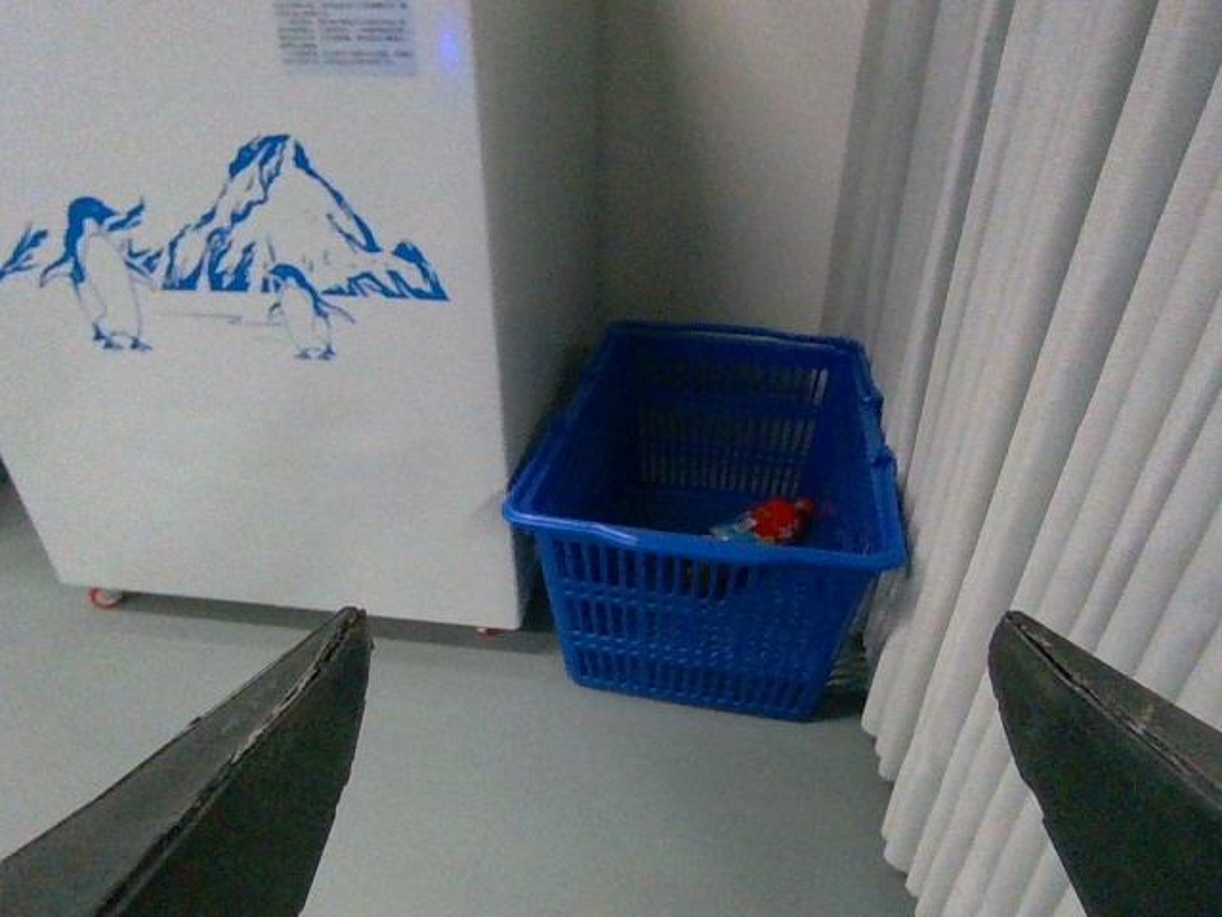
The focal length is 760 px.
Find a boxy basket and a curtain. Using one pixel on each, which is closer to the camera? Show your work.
Boxy basket: pixel (707, 610), depth ≈ 74.5 cm
Curtain: pixel (1070, 383), depth ≈ 41.6 cm
Depths: 41.6 < 74.5
Answer: curtain
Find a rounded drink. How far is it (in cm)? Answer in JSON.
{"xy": [776, 518], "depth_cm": 93.0}
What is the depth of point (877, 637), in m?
0.761
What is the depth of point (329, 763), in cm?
8.9
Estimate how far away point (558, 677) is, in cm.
85.7
